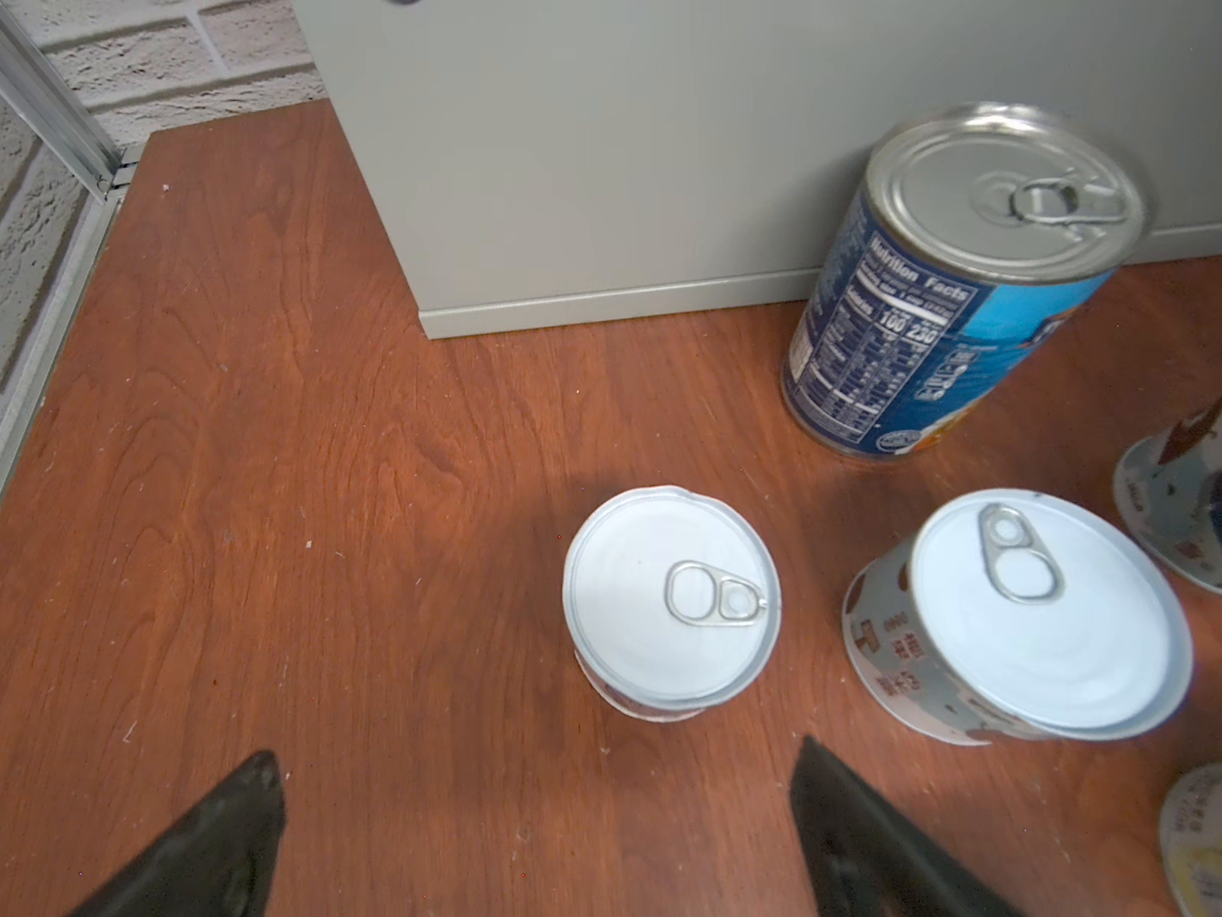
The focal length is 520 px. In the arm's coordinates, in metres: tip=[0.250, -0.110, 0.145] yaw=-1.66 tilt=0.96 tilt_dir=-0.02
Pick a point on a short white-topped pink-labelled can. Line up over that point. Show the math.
Short white-topped pink-labelled can: at (672, 604)
Where the gripper would land: (570, 776)
Error right in the picture ≈ 0.041 m
Error up in the picture ≈ 0.049 m
Picture right, in the arm's axes = (cos(yaw), sin(yaw)) = (cos(-1.66), sin(-1.66)) = (-0.089, -0.996)
Picture up, in the arm's axes = (-sin(yaw), cos(yaw)) = (0.996, -0.089)
Move = error right × picture right + error up × picture up = 0.041 × (-0.089, -0.996) + 0.049 × (0.996, -0.089) = (0.045, -0.045) m
Target = tip + move = (0.250, -0.110) + (0.045, -0.045) = (0.295, -0.155) m
Length of the move = √(0.045² + (-0.045)²) = 0.064 m
Already lined up (within 0.02 m)? 0.064 ≥ 0.02, so no
